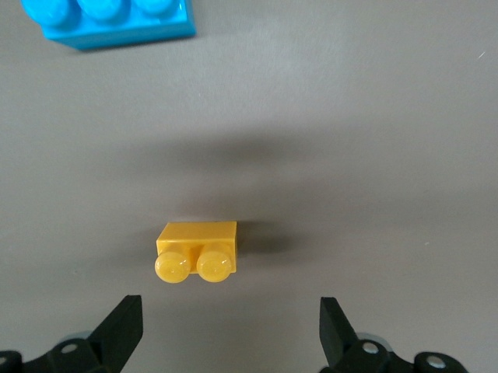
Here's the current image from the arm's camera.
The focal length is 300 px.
### Operator question: how far should I jog the arm left/right and up/down to center on the block at column 78, row 23?
10.0cm left, then 16.5cm up

### How much approach distance remains between the fingertips and the block at column 78, row 23?
4.0cm

